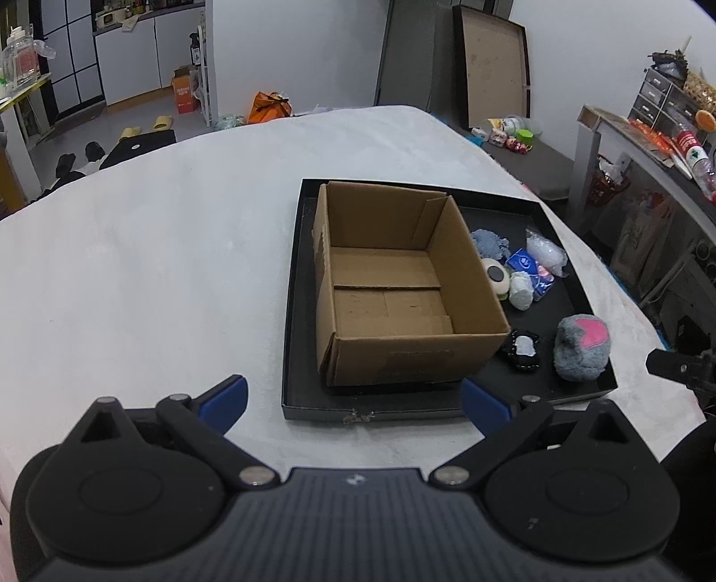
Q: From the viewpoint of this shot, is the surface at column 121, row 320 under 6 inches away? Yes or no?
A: no
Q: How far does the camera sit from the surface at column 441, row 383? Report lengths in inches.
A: 12.9
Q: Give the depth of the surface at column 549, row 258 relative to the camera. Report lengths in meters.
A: 0.420
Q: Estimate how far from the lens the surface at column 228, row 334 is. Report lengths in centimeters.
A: 34.3
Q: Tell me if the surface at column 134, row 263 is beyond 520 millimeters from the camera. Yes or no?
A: no
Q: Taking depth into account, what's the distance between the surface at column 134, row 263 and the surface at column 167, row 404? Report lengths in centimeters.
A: 40.2
